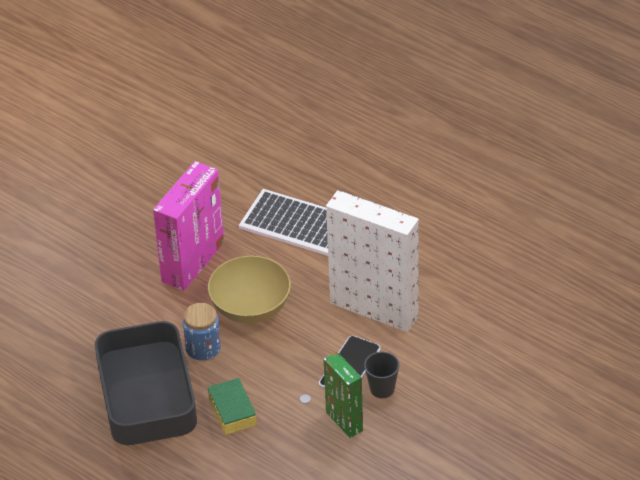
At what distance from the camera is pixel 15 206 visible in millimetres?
5493

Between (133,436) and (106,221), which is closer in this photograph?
(133,436)

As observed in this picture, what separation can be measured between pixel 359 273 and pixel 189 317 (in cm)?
38.3

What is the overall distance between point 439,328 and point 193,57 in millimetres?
1092

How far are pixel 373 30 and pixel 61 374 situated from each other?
4.343ft

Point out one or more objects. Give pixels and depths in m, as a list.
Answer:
- bowl [249,288]: 5.275 m
- box [189,225]: 5.190 m

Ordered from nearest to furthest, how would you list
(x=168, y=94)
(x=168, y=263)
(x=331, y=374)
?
(x=331, y=374) → (x=168, y=263) → (x=168, y=94)

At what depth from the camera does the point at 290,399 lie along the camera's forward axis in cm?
505.2

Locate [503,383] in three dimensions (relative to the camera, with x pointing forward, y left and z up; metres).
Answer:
(5.064, -0.396, -0.309)

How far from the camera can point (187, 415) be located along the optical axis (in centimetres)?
495.4

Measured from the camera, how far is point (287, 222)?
5405mm

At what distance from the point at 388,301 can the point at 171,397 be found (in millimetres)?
518

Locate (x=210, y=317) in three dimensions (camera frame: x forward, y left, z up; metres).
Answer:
(5.073, 0.237, -0.167)

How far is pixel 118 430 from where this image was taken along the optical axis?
16.233ft

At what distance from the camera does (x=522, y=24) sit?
5.891 metres

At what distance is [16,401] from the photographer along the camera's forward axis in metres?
5.072

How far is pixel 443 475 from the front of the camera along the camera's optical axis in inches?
192.65
